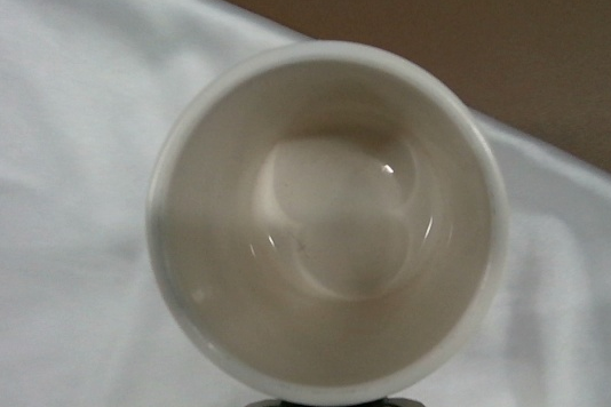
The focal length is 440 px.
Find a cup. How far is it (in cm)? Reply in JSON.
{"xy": [328, 212], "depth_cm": 17.8}
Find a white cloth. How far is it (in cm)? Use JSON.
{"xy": [598, 357], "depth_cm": 22.6}
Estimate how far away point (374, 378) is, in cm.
12.4
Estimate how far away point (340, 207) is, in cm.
17.8
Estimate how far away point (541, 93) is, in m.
0.225
